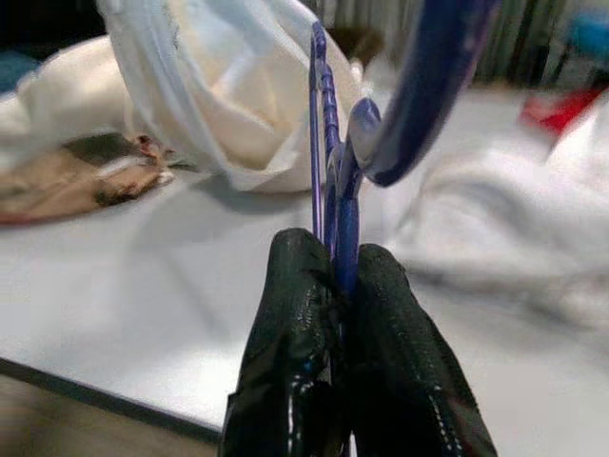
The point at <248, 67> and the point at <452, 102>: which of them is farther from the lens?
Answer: The point at <248, 67>
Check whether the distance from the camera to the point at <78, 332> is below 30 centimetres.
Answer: Yes
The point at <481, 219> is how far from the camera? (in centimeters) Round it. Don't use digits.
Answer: Twenty-one centimetres
